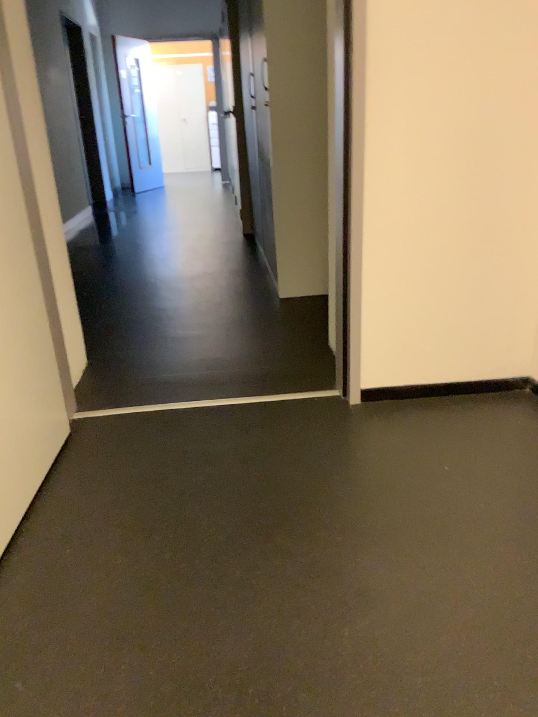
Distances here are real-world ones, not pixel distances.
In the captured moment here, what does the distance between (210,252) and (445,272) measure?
102 inches

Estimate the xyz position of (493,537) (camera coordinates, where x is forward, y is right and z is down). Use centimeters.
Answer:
(130, 49, 41)

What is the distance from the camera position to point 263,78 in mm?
2793

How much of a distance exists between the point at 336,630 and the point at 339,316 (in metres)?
1.23

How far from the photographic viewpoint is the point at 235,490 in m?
1.52

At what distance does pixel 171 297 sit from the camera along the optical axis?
3246 millimetres

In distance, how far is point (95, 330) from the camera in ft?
9.12

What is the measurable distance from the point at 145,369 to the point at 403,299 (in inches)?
40.4

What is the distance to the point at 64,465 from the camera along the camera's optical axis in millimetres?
1673

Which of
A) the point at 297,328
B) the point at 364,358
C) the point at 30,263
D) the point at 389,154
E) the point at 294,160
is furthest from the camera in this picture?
the point at 294,160

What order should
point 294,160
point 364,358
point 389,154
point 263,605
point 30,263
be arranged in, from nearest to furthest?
point 263,605 → point 30,263 → point 389,154 → point 364,358 → point 294,160

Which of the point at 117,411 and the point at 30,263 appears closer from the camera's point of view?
the point at 30,263

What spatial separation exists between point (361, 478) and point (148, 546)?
1.84 feet

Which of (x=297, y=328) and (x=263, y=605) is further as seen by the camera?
(x=297, y=328)

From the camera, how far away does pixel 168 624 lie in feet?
3.69

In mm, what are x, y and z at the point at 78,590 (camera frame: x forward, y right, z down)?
(1214, -387, 491)

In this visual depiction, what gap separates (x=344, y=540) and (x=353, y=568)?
0.28 ft

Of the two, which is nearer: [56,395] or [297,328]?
[56,395]

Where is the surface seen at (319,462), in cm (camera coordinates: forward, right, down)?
(162, 14, 30)

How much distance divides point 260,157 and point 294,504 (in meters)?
2.03

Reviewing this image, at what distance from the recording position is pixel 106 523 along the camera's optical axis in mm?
1412

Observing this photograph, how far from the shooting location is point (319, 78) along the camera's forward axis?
9.30 feet

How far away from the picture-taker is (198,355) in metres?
2.40
